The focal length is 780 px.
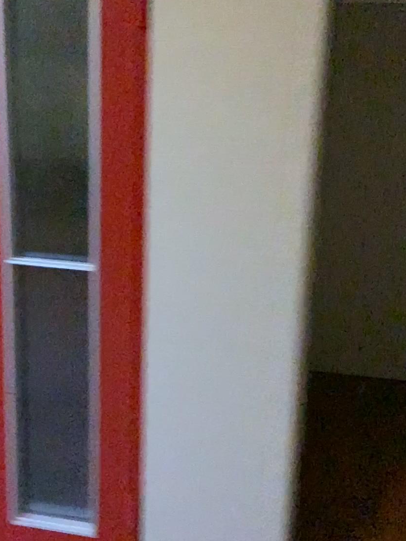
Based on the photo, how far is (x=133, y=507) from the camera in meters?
2.20

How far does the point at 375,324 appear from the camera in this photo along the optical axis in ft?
14.3

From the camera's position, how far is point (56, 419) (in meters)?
2.42

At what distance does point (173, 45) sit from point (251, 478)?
1.14 m

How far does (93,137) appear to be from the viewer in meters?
2.16

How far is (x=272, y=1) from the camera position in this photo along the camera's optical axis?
71.2 inches

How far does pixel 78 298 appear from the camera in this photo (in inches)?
90.8

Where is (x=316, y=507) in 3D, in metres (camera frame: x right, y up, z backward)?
(0.44, -0.92, -3.05)

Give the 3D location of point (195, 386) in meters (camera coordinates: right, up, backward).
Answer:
(-0.02, -0.31, -2.07)

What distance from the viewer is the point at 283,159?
1912mm

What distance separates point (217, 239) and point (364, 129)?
239 centimetres

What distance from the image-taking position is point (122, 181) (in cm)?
208

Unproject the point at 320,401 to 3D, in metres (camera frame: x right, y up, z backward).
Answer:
(0.61, -0.68, -4.09)

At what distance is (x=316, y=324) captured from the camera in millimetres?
4402
